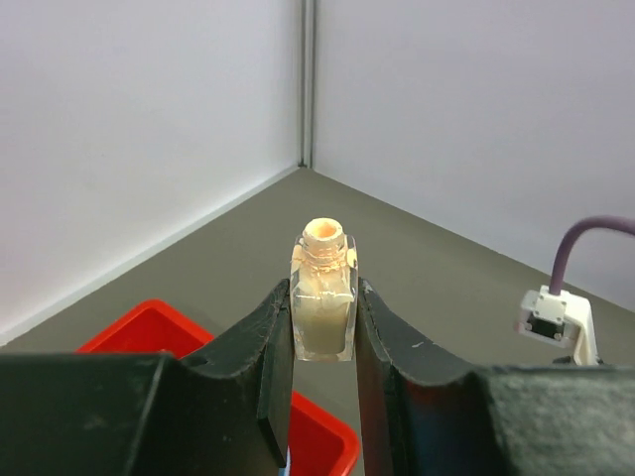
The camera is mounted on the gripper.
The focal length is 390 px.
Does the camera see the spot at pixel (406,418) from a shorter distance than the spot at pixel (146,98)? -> Yes
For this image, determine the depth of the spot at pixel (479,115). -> The camera is 606 millimeters from the spot at pixel (479,115).
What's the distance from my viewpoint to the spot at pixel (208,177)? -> Roughly 686 millimeters.
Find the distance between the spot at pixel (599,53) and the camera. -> About 483 millimeters.
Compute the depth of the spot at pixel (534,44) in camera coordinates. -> Approximately 518 millimeters.
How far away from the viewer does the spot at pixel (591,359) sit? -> It's 264 millimeters away.
